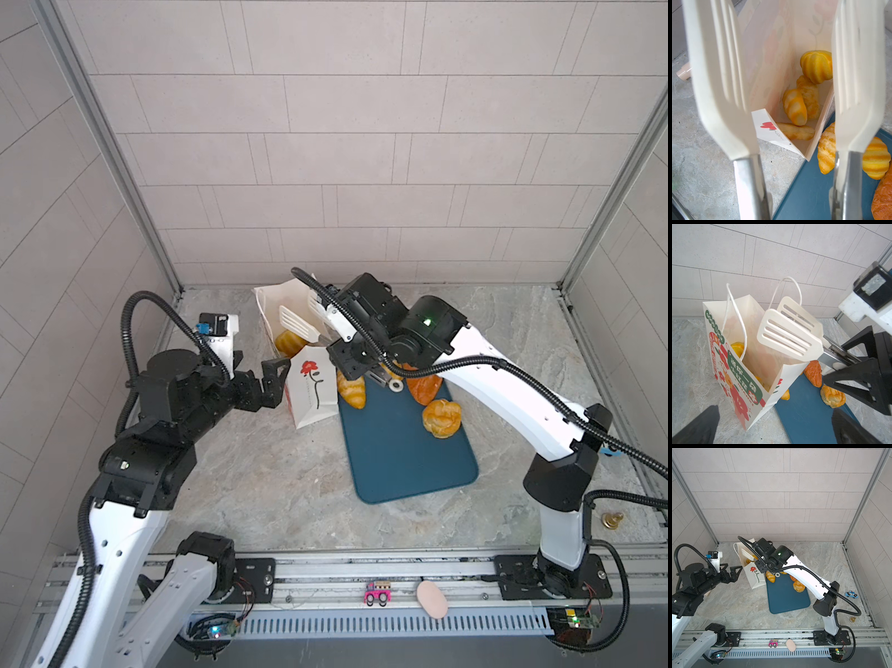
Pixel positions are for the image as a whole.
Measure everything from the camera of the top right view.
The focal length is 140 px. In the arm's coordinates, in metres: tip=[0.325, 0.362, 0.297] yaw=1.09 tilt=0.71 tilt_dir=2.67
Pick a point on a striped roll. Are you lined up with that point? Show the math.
Striped roll: at (876, 157)
Where the gripper would land if it went straight down: (802, 175)
Gap right in the picture ≈ 0.165 m
Gap up in the picture ≈ 0.036 m
Picture right, in the arm's axes = (cos(yaw), sin(yaw)) = (cos(1.09), sin(1.09)) = (0.462, 0.887)
Picture up, in the arm's axes = (-sin(yaw), cos(yaw)) = (-0.887, 0.462)
Move = gap right × picture right + gap up × picture up = 0.165 × (0.462, 0.887) + 0.036 × (-0.887, 0.462) = (0.044, 0.163) m
Target = tip + move = (0.325, 0.362) + (0.044, 0.163) = (0.369, 0.525) m
Length of the move = √(0.044² + 0.163²) = 0.169 m
Lined up (within 0.02 m)? 0.169 ≥ 0.02, so no
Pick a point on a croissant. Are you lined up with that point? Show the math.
Croissant: at (826, 149)
Where the gripper would land if it went straight down: (802, 175)
Gap right in the picture ≈ 0.055 m
Gap up in the picture ≈ 0.056 m
Picture right, in the arm's axes = (cos(yaw), sin(yaw)) = (cos(1.09), sin(1.09)) = (0.462, 0.887)
Picture up, in the arm's axes = (-sin(yaw), cos(yaw)) = (-0.887, 0.462)
Move = gap right × picture right + gap up × picture up = 0.055 × (0.462, 0.887) + 0.056 × (-0.887, 0.462) = (-0.024, 0.075) m
Target = tip + move = (0.325, 0.362) + (-0.024, 0.075) = (0.301, 0.437) m
Length of the move = √((-0.024)² + 0.075²) = 0.079 m
Lined up (within 0.02 m)? 0.079 ≥ 0.02, so no
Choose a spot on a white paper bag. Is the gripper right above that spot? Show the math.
White paper bag: at (772, 53)
Where the gripper would land if it went straight down: (802, 175)
Gap right in the picture ≈ -0.043 m
Gap up in the picture ≈ 0.185 m
Picture right, in the arm's axes = (cos(yaw), sin(yaw)) = (cos(1.09), sin(1.09)) = (0.462, 0.887)
Picture up, in the arm's axes = (-sin(yaw), cos(yaw)) = (-0.887, 0.462)
Move = gap right × picture right + gap up × picture up = -0.043 × (0.462, 0.887) + 0.185 × (-0.887, 0.462) = (-0.184, 0.047) m
Target = tip + move = (0.325, 0.362) + (-0.184, 0.047) = (0.141, 0.409) m
Length of the move = √((-0.184)² + 0.047²) = 0.190 m
Lined up (within 0.02 m)? 0.190 ≥ 0.02, so no
